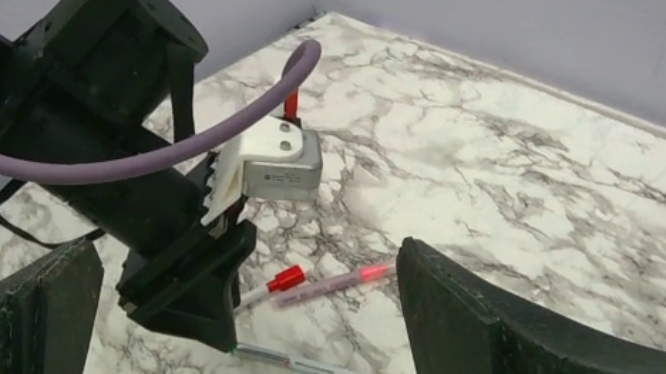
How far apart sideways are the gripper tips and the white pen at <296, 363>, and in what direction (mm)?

right by 29

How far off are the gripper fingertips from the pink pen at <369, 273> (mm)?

345

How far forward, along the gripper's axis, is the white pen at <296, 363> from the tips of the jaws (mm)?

91

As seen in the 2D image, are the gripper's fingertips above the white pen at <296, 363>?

yes

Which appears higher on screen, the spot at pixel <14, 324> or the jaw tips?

the jaw tips

